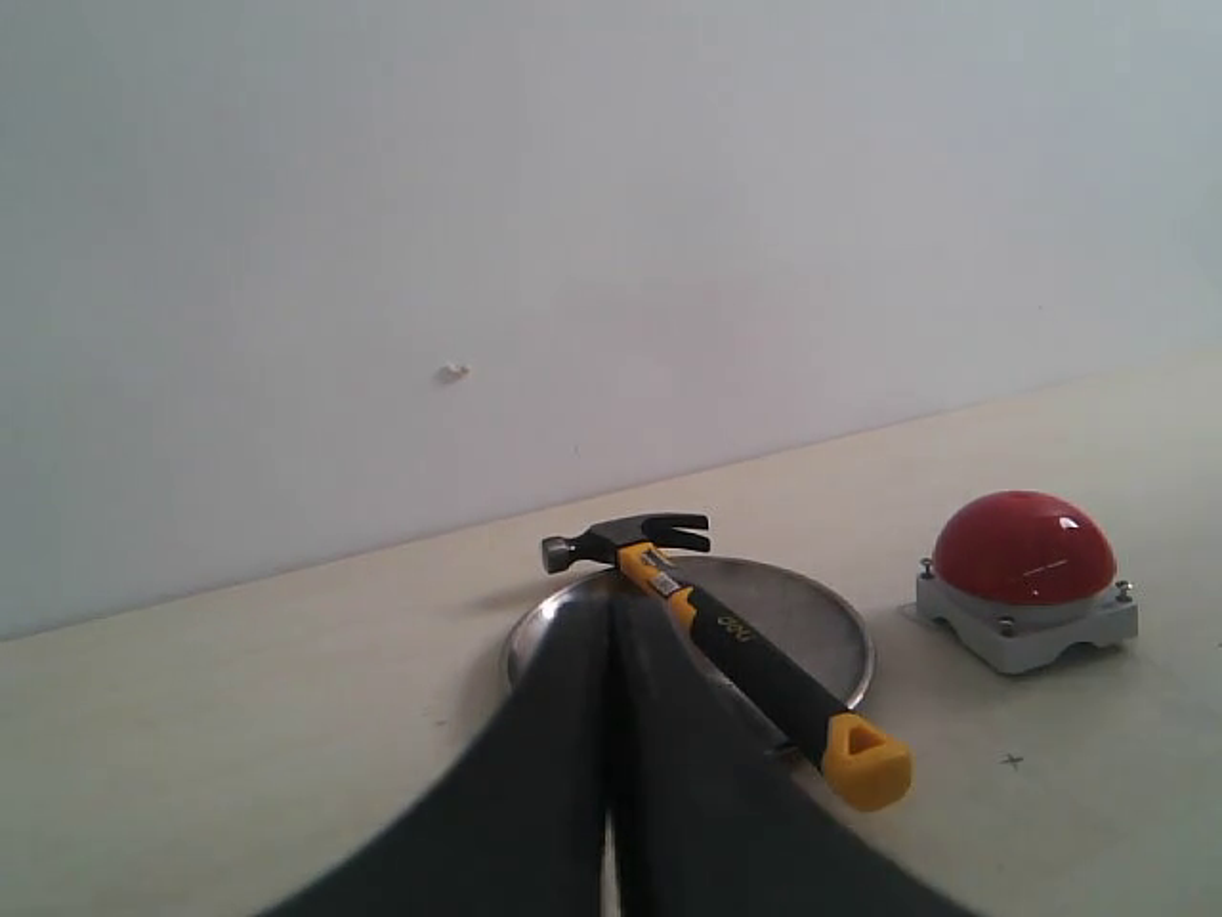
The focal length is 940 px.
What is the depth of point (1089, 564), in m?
0.48
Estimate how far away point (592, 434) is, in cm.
74.2
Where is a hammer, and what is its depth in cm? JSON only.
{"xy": [860, 759], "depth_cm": 31.7}
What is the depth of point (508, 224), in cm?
66.9
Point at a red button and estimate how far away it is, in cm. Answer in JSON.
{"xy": [1016, 545], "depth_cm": 48.7}
